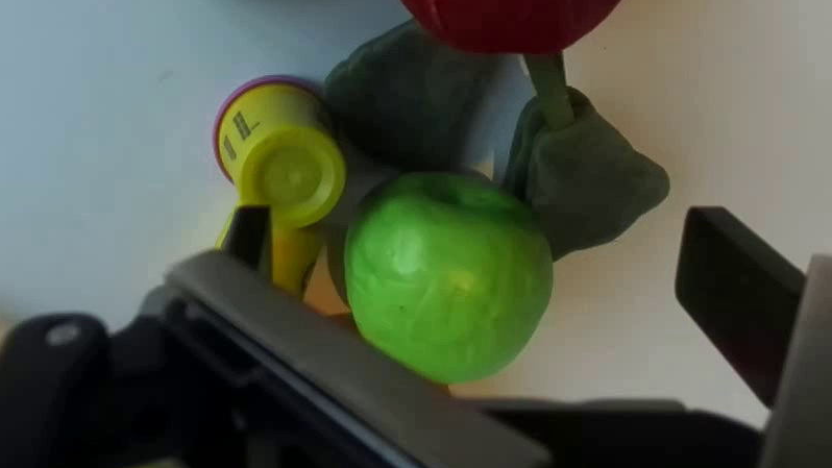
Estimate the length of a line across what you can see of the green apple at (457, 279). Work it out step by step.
Physical size ~ 7.3 cm
Edges: (358, 214), (535, 331)
Size in pixels = sqrt((535 - 358)**2 + (331 - 214)**2) = 212 px
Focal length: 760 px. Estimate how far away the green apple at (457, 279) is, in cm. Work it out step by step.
Distance = focal length * physical size / size in pixels = 760 * 7.3 / 212 = 26.2 cm
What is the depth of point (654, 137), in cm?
34.5
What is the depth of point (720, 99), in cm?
34.6
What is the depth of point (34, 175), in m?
0.301
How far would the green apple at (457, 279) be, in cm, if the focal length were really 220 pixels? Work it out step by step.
Distance = focal length * physical size / size in pixels = 220 * 7.3 / 212 = 7.6 cm
